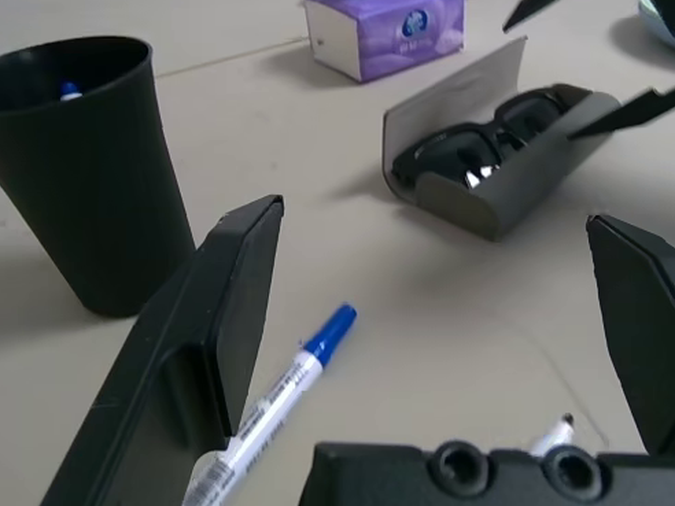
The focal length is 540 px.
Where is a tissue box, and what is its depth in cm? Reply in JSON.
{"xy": [383, 18], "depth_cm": 46.1}
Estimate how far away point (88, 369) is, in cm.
25.2
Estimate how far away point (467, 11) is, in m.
0.64
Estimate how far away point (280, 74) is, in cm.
51.8
